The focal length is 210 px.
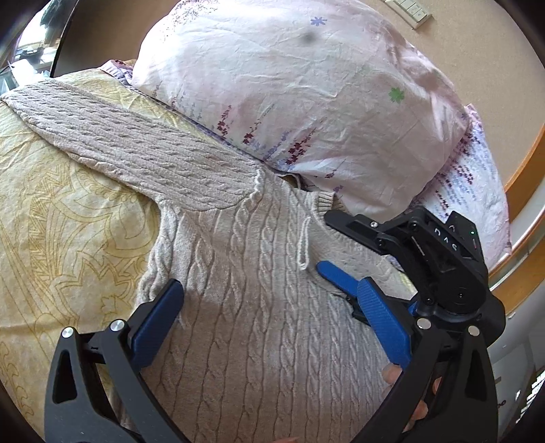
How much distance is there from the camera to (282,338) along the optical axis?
0.432 ft

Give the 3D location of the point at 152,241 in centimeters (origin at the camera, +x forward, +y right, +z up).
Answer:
(12.5, -8.1, -1.3)

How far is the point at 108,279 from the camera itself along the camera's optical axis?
88 mm

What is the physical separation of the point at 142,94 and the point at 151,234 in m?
0.248

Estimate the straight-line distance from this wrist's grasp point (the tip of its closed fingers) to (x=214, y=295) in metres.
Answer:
0.038

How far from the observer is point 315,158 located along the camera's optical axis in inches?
10.16

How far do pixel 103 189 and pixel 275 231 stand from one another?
0.525 ft

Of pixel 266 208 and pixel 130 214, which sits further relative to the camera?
pixel 266 208

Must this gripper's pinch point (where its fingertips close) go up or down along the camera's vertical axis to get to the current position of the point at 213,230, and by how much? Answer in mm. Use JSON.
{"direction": "up", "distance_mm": 28}

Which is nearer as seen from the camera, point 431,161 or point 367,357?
point 367,357

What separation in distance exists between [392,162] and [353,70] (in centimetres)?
13.8

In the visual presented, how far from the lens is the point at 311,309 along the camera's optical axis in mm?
167

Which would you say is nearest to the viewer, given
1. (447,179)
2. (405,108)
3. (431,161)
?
(405,108)

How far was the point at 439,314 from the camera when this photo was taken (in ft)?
0.356

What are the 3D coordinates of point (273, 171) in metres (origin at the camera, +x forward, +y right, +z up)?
(0.300, 0.002, 0.074)

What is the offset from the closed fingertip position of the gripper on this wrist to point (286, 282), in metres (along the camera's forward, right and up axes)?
(0.042, 0.013, -0.017)

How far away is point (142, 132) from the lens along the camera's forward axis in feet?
0.566

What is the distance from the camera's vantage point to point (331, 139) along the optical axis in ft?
0.767

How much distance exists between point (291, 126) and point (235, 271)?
0.179 metres

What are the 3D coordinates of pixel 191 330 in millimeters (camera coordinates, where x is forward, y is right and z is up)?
(99, -44, -60)

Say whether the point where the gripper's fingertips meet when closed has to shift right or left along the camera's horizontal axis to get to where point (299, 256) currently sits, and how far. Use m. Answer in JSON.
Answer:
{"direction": "right", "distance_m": 0.029}

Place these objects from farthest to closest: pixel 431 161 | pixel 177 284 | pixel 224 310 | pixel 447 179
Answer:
1. pixel 447 179
2. pixel 431 161
3. pixel 224 310
4. pixel 177 284

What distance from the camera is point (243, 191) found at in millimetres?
203

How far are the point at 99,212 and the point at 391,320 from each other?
173 mm

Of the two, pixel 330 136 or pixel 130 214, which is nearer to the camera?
pixel 130 214

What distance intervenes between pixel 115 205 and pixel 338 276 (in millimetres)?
201

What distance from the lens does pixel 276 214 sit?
225mm
